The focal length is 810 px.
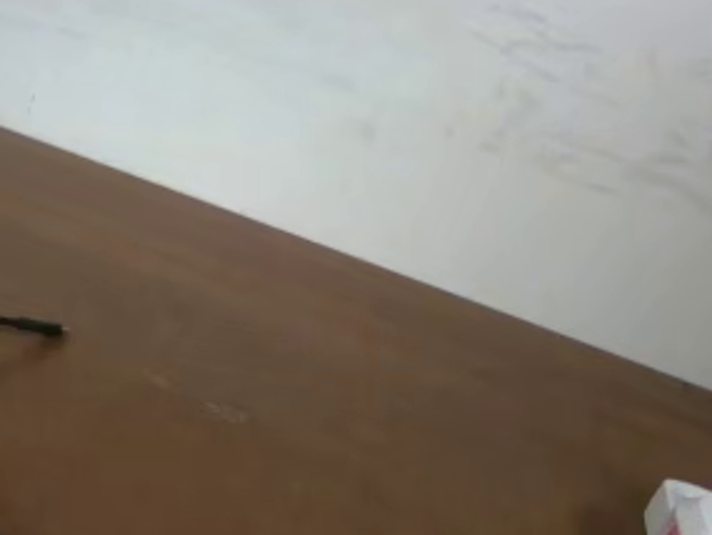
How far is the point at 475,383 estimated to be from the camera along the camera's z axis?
0.527 metres

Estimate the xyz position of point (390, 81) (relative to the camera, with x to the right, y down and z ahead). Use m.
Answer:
(0.023, -0.132, 0.589)

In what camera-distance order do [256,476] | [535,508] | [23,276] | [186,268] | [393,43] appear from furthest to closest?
[393,43]
[186,268]
[23,276]
[535,508]
[256,476]

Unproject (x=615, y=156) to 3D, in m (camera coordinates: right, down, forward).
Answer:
(0.175, -0.076, 0.584)

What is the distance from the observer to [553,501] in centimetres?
44.2

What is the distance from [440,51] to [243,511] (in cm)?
35.6

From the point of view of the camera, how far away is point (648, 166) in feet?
1.916

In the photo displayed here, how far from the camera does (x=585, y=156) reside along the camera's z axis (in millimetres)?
587

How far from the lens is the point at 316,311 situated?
54.3 cm

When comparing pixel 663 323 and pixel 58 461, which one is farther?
pixel 663 323

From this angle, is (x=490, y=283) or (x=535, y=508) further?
(x=490, y=283)

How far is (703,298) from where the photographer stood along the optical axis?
613 millimetres

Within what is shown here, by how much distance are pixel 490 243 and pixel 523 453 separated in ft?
0.636

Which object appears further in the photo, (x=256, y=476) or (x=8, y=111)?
(x=8, y=111)

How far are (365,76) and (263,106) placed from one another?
0.263 ft

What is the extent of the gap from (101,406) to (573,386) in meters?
0.326

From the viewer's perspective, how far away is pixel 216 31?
1.950 ft

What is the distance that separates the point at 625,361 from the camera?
635 mm

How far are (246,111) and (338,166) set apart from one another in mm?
82

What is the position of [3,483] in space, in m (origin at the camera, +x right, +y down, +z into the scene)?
(-0.147, 0.090, 0.320)

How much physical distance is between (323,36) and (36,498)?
1.268 feet

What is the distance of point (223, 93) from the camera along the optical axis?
0.611m

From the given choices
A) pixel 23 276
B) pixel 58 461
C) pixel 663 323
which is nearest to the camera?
pixel 58 461
